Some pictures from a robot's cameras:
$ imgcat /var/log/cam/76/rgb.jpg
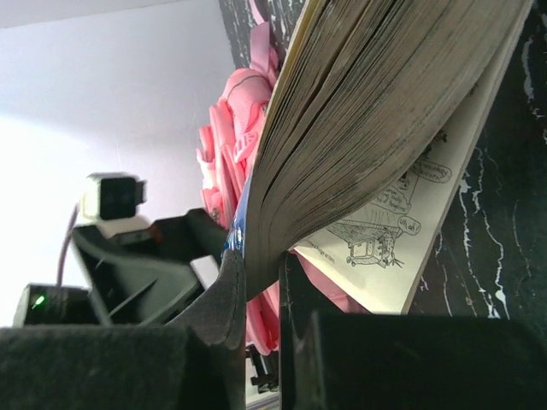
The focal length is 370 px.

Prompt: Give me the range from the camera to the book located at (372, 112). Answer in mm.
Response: About 130 millimeters

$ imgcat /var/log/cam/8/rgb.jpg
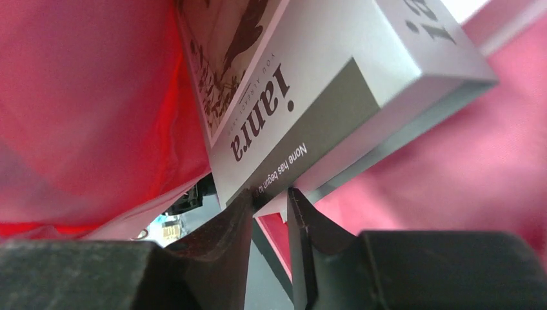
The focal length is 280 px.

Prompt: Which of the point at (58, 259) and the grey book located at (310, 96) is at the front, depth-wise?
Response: The point at (58, 259)

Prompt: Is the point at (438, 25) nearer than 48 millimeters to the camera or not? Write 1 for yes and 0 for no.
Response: 0

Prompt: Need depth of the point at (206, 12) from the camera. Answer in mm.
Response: About 168 millimeters

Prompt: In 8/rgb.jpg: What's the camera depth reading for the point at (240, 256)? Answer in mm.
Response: About 104 millimeters

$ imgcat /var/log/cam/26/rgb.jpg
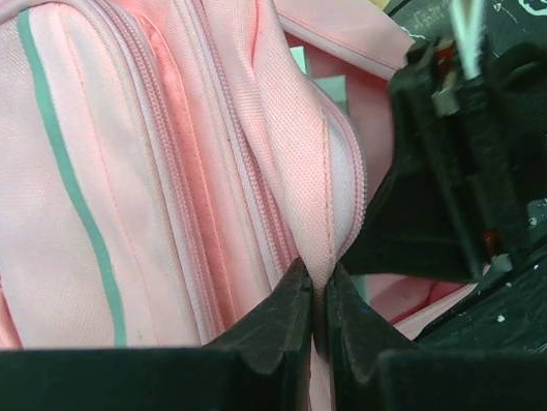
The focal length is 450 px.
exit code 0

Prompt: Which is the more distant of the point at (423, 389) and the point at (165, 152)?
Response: The point at (165, 152)

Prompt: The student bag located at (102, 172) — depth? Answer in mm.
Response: About 163 millimeters

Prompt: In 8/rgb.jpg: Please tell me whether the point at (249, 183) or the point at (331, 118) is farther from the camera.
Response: The point at (249, 183)

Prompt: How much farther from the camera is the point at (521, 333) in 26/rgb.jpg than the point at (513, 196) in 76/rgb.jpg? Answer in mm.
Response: 162 millimeters

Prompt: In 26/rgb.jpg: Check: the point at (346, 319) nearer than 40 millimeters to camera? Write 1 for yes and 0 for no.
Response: 0

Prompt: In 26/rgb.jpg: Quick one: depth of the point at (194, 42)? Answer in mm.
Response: About 154 millimeters

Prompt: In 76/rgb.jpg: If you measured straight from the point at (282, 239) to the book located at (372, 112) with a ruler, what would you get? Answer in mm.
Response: About 56 millimeters

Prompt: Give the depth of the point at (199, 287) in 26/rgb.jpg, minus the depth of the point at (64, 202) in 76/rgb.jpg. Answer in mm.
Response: -704 millimeters

